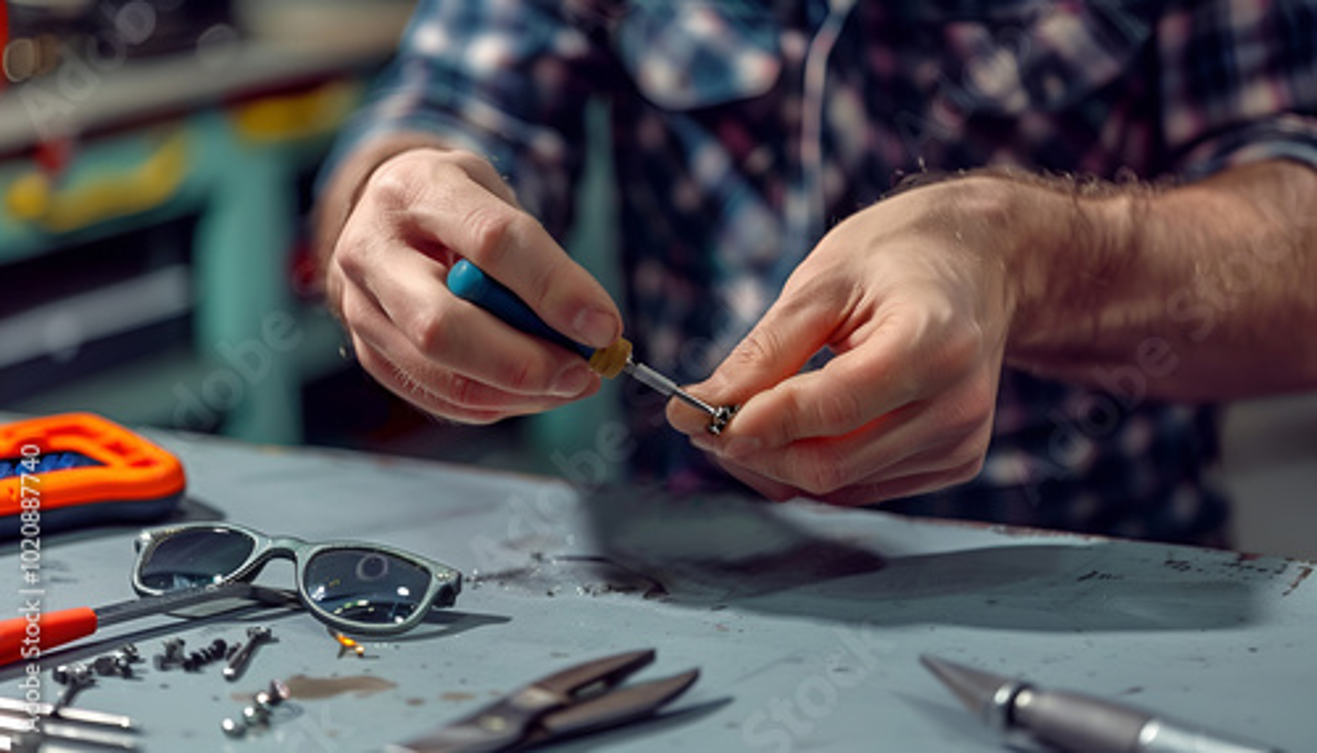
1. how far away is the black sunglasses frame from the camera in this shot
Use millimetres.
860 millimetres
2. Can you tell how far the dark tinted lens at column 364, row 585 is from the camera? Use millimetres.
843 millimetres
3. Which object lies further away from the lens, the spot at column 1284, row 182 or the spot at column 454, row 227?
the spot at column 1284, row 182
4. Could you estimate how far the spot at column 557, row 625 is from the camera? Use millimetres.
833 millimetres
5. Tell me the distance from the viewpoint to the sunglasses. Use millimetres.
853 millimetres
